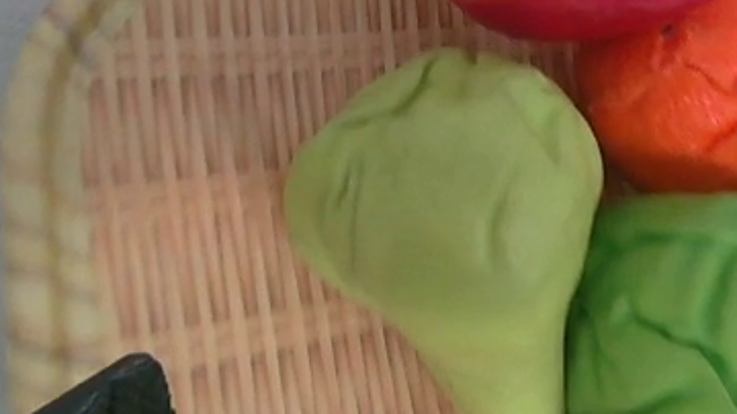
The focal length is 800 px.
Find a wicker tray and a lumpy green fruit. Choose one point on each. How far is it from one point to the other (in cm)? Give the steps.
Wicker tray: at (209, 37), depth ≈ 18.4 cm
Lumpy green fruit: at (441, 201), depth ≈ 14.2 cm
Gap in the image plane ≈ 6.5 cm
Depth gap = 18.4 - 14.2 = 4.2 cm
Distance = sqrt(gap in the image plane^2 + depth gap^2) = sqrt(6.5^2 + 4.2^2) = 7.7 cm
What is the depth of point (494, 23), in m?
0.181
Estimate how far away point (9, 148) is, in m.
0.156
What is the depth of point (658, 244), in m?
0.165
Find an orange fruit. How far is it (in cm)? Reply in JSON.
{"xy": [715, 101], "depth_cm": 17.5}
